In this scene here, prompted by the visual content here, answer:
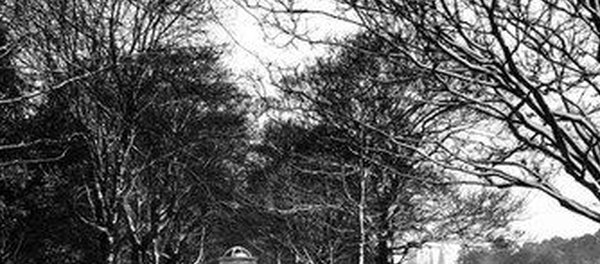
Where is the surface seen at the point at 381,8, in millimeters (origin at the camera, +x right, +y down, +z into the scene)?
(1390, -2114, 14524)

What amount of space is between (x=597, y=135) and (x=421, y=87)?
482 centimetres

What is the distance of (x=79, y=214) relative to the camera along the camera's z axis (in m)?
39.1

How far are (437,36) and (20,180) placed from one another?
19243 mm

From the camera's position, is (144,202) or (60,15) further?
(144,202)

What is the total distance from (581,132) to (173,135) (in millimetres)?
23520

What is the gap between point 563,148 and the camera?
15.4 metres

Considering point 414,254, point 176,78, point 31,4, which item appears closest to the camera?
point 31,4

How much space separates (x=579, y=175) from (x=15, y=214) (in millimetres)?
21594

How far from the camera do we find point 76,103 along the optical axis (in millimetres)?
31692

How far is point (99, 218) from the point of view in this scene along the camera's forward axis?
111ft

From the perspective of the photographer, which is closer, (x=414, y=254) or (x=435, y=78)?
(x=435, y=78)

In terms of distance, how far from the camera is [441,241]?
4168 cm

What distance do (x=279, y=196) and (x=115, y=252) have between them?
10.1m

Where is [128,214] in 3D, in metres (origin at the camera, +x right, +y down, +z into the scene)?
(-7.62, 3.67, 36.21)

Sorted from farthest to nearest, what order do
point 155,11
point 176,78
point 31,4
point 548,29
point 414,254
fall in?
point 414,254
point 176,78
point 155,11
point 31,4
point 548,29

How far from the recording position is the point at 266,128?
46.0m

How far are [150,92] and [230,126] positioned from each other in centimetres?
721

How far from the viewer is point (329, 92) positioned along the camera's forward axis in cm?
2077

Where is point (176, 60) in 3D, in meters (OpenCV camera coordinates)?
(-4.62, -2.66, 30.99)

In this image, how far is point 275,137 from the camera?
4186cm

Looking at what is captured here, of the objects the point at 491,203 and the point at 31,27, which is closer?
the point at 31,27

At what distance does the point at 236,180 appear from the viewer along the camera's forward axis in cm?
4972
